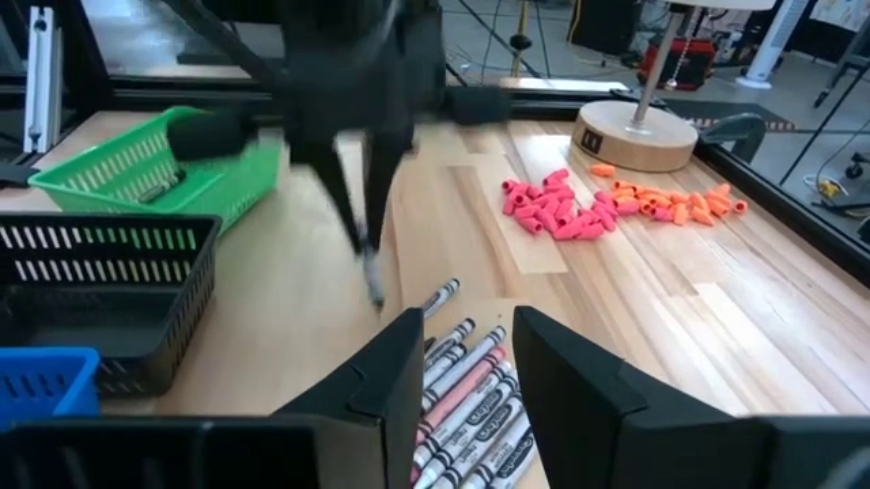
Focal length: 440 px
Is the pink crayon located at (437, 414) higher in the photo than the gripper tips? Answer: No.
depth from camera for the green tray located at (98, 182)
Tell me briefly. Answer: Around 33.7 centimeters.
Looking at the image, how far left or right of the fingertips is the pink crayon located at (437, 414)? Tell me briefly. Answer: Something like 0.8 centimeters left.
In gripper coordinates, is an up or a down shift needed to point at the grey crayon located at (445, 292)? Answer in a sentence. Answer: Move the gripper down.
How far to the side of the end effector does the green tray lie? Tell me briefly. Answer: Roughly 26.7 centimeters left.
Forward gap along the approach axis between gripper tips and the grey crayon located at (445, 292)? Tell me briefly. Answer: Estimated 18.8 centimeters.
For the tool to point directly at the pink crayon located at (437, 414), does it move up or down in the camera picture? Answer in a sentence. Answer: Move the hand down.
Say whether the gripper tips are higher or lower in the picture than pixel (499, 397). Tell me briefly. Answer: The gripper tips are higher in the picture.
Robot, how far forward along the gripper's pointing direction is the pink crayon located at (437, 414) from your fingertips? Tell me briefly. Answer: 9.3 centimeters more.
